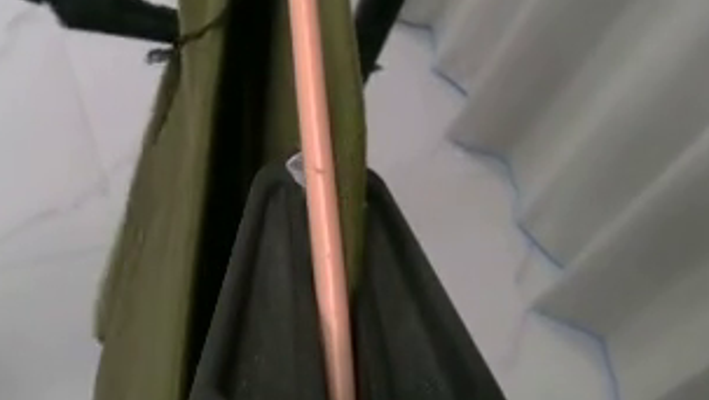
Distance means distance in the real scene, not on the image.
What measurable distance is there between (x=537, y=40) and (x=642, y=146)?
0.847ft

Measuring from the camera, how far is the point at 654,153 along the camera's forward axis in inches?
50.44

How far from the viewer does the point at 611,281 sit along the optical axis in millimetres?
1349

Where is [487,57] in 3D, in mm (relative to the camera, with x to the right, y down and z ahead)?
(263, -293, 1593)

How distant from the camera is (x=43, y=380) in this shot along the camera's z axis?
3.647 ft

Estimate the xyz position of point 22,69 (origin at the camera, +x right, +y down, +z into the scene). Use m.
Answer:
(-0.663, -0.263, 1.437)

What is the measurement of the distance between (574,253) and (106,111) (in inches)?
36.76

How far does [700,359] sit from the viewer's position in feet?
4.01

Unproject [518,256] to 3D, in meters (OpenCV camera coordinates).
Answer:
(0.307, 0.106, 1.517)

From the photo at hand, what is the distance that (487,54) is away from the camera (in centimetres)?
158.9

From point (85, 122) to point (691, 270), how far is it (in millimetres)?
1081

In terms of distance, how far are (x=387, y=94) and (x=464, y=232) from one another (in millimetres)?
356

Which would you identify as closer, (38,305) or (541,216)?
(38,305)

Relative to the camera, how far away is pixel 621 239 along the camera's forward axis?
1.30m

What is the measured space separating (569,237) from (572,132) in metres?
0.20

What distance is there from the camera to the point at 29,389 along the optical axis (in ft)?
3.60

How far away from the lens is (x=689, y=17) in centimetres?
116.9

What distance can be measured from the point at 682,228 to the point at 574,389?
349 mm

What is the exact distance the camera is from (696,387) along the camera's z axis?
122.9cm
